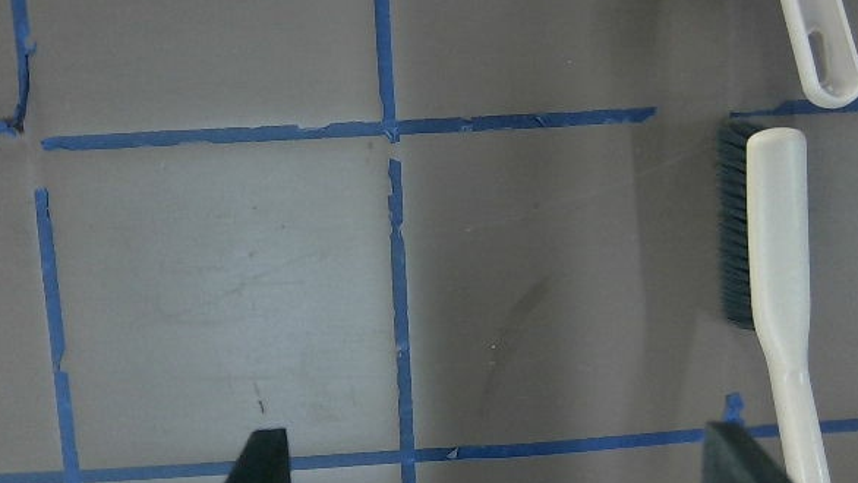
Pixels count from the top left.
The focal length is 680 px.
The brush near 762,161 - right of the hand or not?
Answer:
Yes.
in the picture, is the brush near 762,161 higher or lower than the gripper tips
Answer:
Higher.
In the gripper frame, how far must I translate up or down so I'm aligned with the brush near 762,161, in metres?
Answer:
Up 0.051 m.
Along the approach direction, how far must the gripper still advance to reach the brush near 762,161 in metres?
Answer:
~0.270 m.
